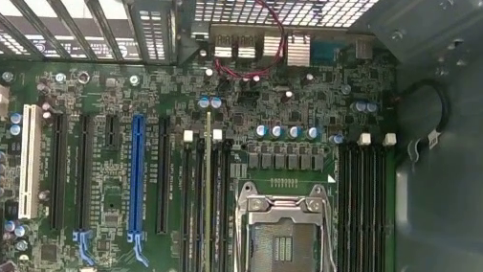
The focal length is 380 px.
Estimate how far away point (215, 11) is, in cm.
24.6
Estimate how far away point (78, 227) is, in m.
0.286
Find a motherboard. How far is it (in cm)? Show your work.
Position in the image: (172, 184)
Endpoints: (6, 221), (392, 208)
Size in pixels = √((392 - 6)² + (221 - 208)²) = 386 px
Real size ≈ 30.3 cm
Distance = focal length · real size / size in pixels = 380 · 30.3 / 386 = 29.8 cm
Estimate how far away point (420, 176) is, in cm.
27.5
